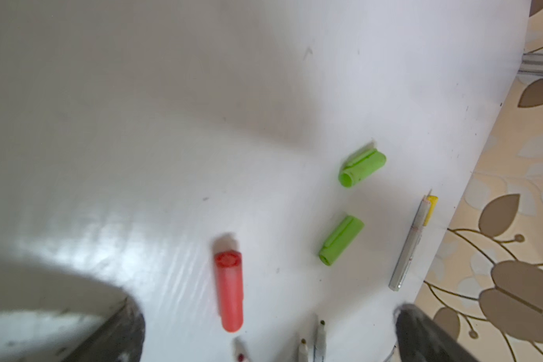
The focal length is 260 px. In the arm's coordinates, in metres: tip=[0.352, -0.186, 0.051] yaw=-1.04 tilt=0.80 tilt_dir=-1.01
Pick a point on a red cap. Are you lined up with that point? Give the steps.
Red cap: pixel (228, 261)
Spot straight below the gripper: (226, 276)
Offset right in the picture: about 0.003 m
Offset up in the picture: about 0.005 m
Picture right, in the arm's axes = (cos(yaw), sin(yaw)) = (cos(-1.04), sin(-1.04)) = (0.506, -0.862)
Picture up, in the arm's axes = (-sin(yaw), cos(yaw)) = (0.862, 0.506)
Move = offset right * picture right + offset up * picture up = 0.003 * (0.506, -0.862) + 0.005 * (0.862, 0.506) = (0.006, 0.000) m
Goal = tip + move = (0.352, -0.186) + (0.006, 0.000) = (0.358, -0.186) m
Distance to move = sqrt(0.006^2 + 0.000^2) = 0.006 m
Lined up (within 0.02 m)? 0.006 < 0.02, so yes
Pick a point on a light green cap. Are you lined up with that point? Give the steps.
Light green cap: pixel (340, 238)
Spot straight below the gripper: (226, 276)
Offset right in the picture: about 0.094 m
Offset up in the picture: about -0.033 m (as if seen from straight overhead; perspective puts the point's pixel above the landing spot)
Picture right, in the arm's axes = (cos(yaw), sin(yaw)) = (cos(-1.04), sin(-1.04)) = (0.506, -0.862)
Picture up, in the arm's axes = (-sin(yaw), cos(yaw)) = (0.862, 0.506)
Move = offset right * picture right + offset up * picture up = 0.094 * (0.506, -0.862) + (-0.033) * (0.862, 0.506) = (0.019, -0.098) m
Goal = tip + move = (0.352, -0.186) + (0.019, -0.098) = (0.371, -0.284) m
Distance to move = sqrt(0.019^2 + (-0.098)^2) = 0.100 m
Lined up (within 0.02 m)? 0.100 >= 0.02, so no
